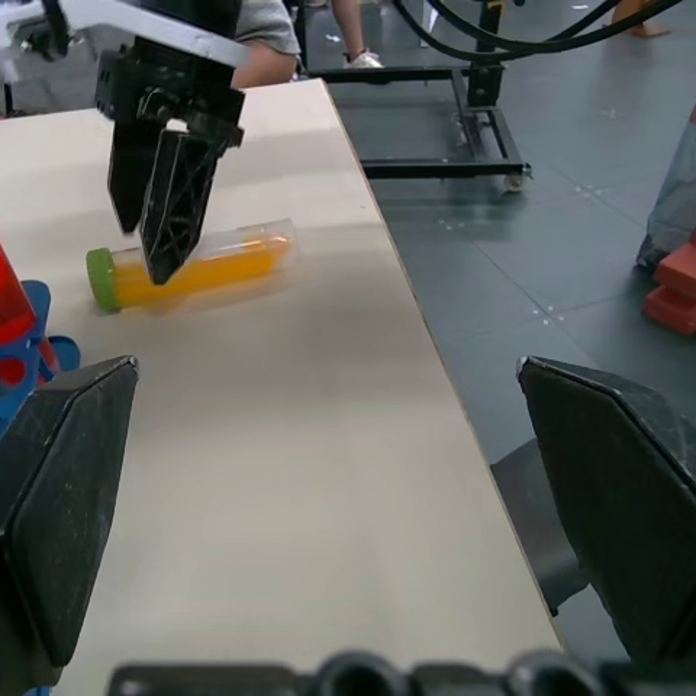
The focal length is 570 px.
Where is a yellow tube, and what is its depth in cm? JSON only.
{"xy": [218, 267], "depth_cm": 32.9}
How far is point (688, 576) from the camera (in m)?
0.062
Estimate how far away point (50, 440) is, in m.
0.068
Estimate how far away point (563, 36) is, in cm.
31.8
